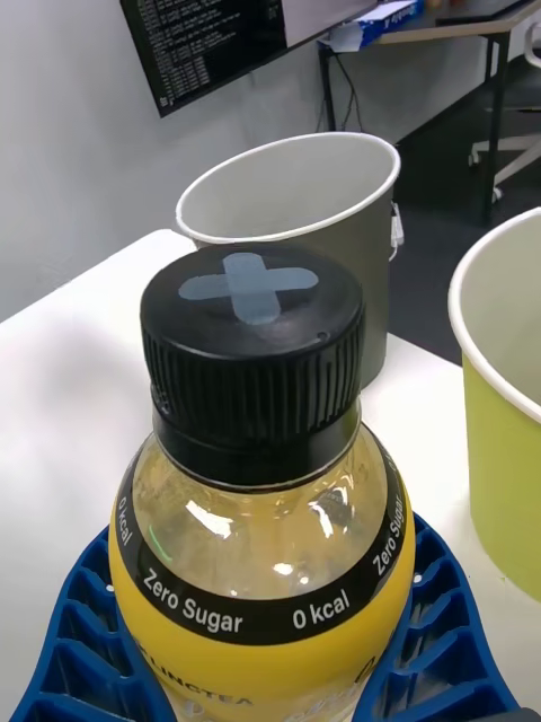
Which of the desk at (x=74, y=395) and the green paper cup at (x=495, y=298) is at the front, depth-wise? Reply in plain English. Looks like the green paper cup.
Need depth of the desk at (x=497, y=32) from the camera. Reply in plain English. Close to 140.1 centimetres.
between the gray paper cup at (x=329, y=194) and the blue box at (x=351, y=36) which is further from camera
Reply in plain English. The blue box is more distant.
